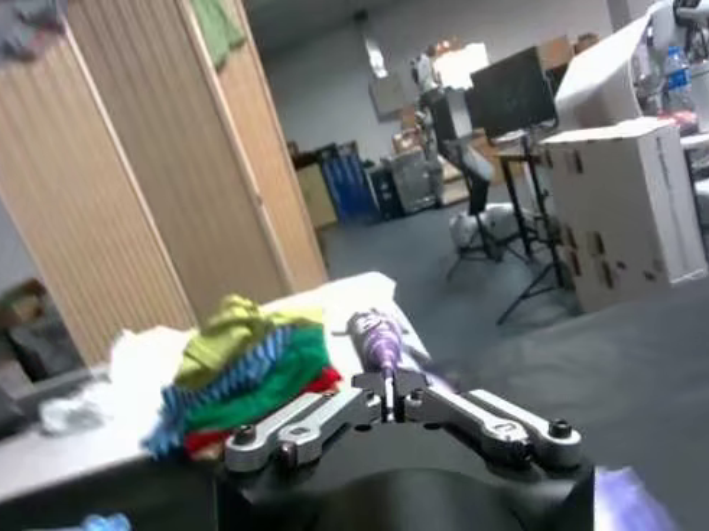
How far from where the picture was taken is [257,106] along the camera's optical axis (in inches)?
90.23

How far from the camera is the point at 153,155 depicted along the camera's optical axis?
6.540 ft

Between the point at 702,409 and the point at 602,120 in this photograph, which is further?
the point at 602,120

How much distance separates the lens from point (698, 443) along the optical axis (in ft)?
1.19

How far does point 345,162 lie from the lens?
6.83 m

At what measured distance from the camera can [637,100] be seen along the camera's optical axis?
7.189 feet

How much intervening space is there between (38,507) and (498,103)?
2.10 meters

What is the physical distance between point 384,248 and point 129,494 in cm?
432.2

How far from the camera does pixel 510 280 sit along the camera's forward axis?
2.92 m

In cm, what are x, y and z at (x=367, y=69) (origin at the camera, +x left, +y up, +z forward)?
(-17.9, 265.8, 644.4)

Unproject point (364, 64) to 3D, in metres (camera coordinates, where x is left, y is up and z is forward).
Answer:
(-0.140, 2.731, 6.433)

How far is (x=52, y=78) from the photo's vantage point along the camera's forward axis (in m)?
1.82

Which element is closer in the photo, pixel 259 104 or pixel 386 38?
pixel 259 104

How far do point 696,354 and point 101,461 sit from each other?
79.1 cm

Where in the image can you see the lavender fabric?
(376, 339)

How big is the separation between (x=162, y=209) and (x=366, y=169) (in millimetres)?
4966

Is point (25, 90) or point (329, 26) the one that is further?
point (329, 26)

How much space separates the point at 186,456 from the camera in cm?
63.6
